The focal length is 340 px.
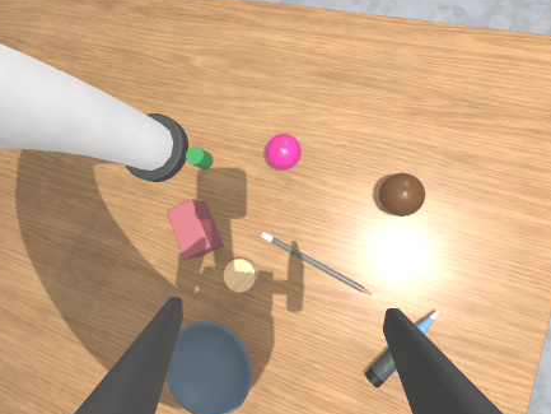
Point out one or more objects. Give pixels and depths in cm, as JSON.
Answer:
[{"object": "marker", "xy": [384, 361], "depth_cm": 36.7}, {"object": "ball", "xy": [283, 152], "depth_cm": 37.9}, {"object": "pen", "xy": [316, 264], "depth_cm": 39.7}, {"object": "bowl", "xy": [209, 370], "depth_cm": 41.5}, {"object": "block", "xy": [195, 228], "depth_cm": 38.6}, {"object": "cylinder", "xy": [241, 274], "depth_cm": 39.8}]

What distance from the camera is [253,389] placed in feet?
1.336

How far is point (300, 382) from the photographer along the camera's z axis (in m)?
0.398

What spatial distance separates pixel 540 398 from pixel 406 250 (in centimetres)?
84.8

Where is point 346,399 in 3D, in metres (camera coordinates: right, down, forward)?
(0.079, 0.214, 0.387)

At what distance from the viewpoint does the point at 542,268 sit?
1.182 feet

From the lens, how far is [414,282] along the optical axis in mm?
383

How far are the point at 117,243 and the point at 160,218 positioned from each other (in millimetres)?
72

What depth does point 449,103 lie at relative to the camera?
389 millimetres

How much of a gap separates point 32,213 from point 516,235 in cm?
62.4

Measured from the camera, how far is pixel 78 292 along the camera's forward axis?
46.4 centimetres

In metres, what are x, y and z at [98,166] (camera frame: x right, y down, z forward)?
(-0.252, -0.058, 0.473)

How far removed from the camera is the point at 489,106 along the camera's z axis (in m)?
0.381

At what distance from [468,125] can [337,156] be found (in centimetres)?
14.6

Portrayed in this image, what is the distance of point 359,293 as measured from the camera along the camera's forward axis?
39.3cm
